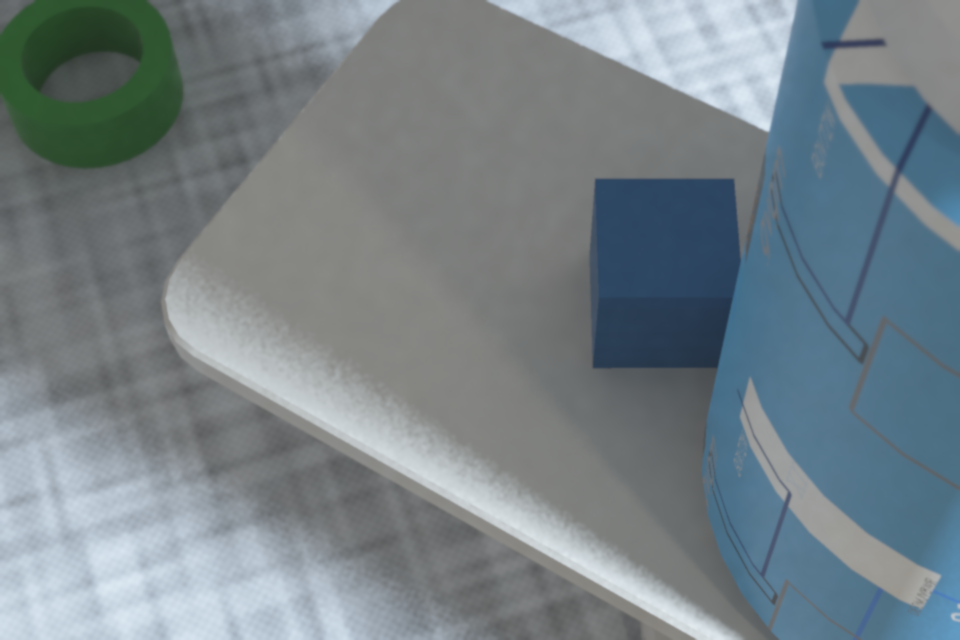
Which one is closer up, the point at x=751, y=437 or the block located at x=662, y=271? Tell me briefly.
Closer: the point at x=751, y=437

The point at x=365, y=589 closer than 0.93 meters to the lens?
Yep.

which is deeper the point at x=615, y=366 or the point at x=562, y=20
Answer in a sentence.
I think the point at x=562, y=20.

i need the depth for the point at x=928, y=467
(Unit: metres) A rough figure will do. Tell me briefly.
Estimated at 0.21 meters.

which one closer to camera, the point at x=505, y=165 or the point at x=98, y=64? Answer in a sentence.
The point at x=505, y=165 is closest.

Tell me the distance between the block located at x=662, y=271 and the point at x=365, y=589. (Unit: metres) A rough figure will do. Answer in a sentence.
It comes to 0.13 meters.

